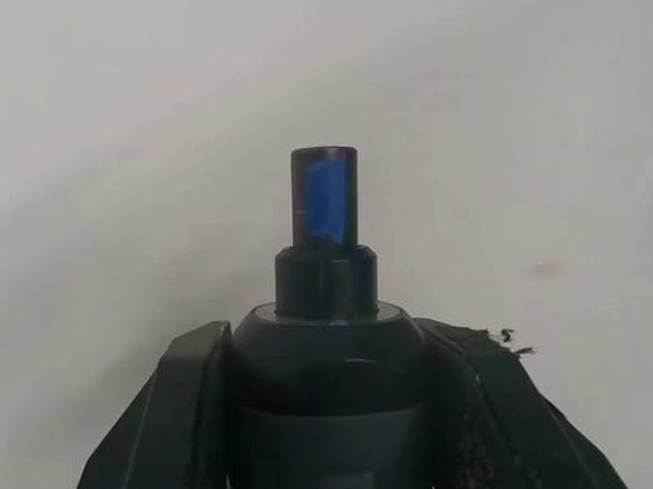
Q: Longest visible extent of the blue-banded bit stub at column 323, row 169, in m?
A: 0.014 m.
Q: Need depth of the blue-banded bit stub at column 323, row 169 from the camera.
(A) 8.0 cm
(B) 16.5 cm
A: A
